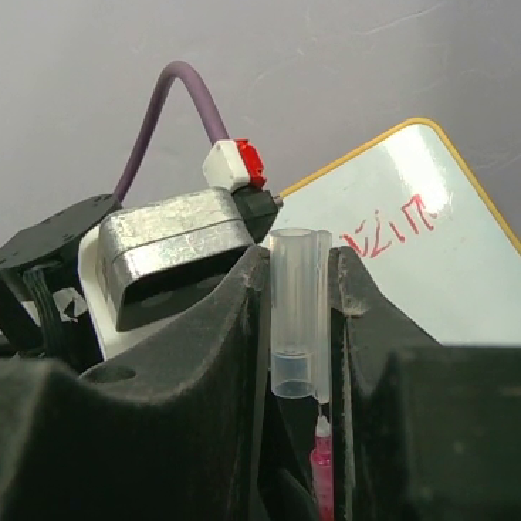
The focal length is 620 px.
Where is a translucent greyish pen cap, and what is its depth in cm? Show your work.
Pixel: (298, 244)
Endpoints: (299, 229), (299, 398)
Size in pixels = 398 - 229 = 169 px
Real size ≈ 3.9 cm
Distance = focal length · real size / size in pixels = 620 · 3.9 / 169 = 14.3 cm
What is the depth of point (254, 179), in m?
0.21
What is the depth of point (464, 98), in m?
0.71
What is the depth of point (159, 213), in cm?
18.5
